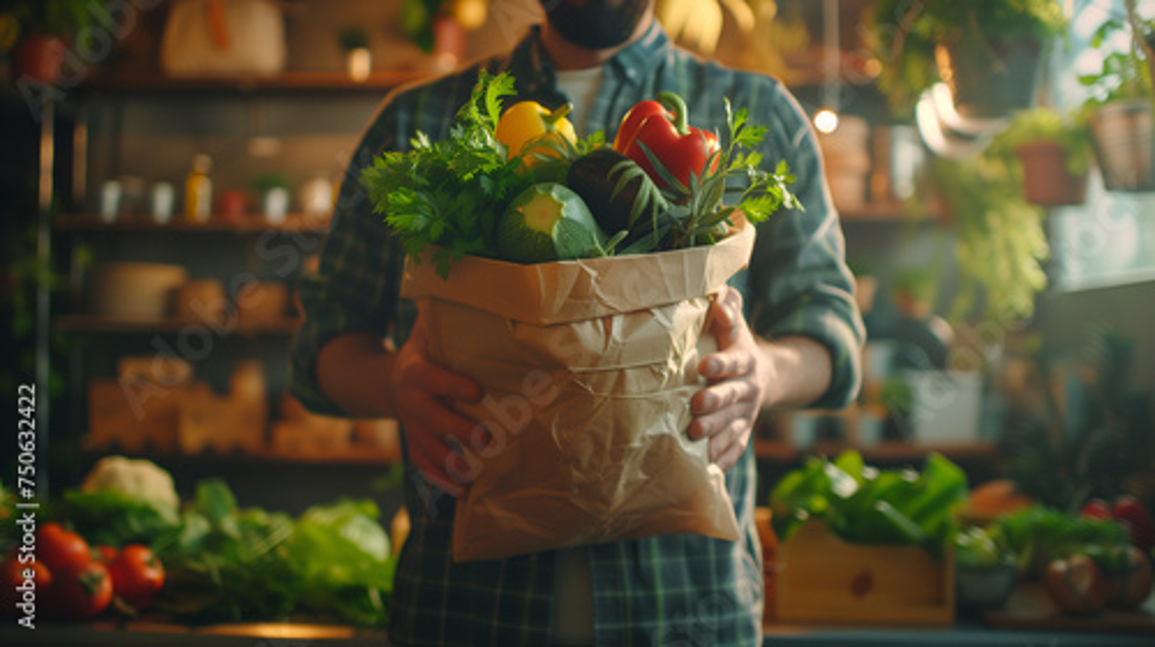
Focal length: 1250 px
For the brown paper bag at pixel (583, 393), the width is 26.0 centimeters.
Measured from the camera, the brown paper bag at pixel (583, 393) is 114.5 centimeters away.
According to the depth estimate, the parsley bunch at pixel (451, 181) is 115.6 centimeters from the camera.
